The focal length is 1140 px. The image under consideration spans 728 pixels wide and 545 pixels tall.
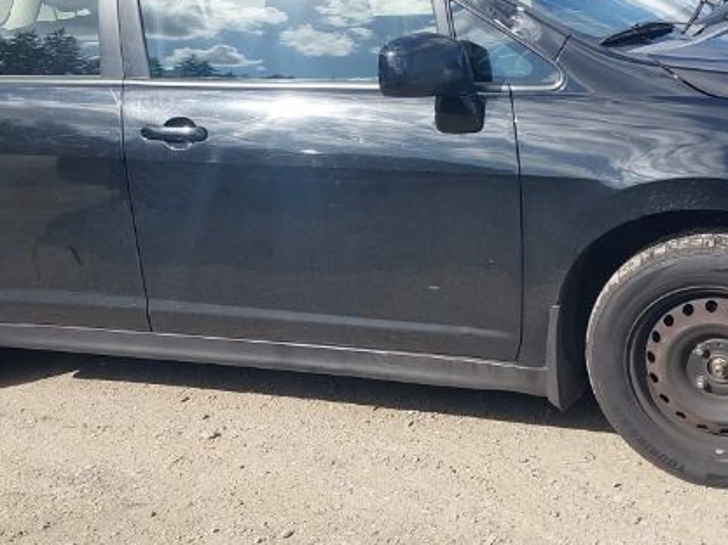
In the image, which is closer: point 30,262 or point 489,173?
point 489,173

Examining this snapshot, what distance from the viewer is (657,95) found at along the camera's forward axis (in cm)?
326

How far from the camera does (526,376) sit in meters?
3.57

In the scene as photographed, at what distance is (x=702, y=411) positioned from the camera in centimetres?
339

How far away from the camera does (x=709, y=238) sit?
3.24 metres

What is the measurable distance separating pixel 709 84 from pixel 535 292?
2.58 feet

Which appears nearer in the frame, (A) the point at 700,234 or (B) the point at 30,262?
(A) the point at 700,234

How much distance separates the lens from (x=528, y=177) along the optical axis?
132 inches

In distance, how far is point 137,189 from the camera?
3877 millimetres

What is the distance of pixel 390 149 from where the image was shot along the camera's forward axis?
349 cm

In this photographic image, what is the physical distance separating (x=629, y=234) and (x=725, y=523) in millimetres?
841

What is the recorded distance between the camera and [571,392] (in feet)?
11.8

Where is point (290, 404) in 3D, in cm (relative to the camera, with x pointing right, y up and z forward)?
(-27, -48, 423)

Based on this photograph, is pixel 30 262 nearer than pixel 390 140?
No

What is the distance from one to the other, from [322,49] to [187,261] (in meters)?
0.86

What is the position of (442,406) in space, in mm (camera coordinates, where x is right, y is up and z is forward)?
(276, -467, 4102)

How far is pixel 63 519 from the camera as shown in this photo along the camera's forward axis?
3607mm

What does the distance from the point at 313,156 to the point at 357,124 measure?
174 mm

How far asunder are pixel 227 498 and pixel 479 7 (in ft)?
5.62

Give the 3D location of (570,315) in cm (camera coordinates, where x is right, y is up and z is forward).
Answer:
(62, -13, 347)

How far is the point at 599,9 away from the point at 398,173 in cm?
92
